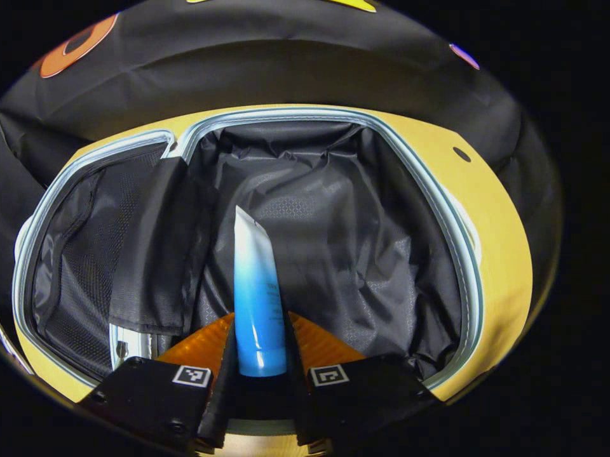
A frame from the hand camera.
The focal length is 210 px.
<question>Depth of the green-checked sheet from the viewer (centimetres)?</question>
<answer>No green-checked sheet visible.</answer>
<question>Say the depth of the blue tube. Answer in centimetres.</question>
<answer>~12.1 cm.</answer>
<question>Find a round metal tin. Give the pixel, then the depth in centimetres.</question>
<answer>No round metal tin in view.</answer>
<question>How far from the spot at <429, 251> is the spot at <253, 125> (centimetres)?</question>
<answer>~22.5 cm.</answer>
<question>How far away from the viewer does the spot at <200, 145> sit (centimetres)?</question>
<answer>~17.1 cm.</answer>
